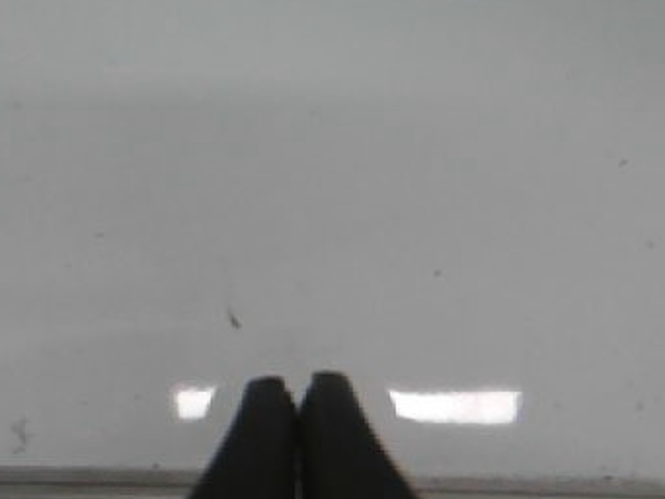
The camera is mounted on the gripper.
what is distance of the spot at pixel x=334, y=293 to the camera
17.2 cm
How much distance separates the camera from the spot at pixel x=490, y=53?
17.2 cm
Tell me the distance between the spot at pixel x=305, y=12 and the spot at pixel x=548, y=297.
6.7 cm
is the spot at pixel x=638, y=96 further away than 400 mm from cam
no
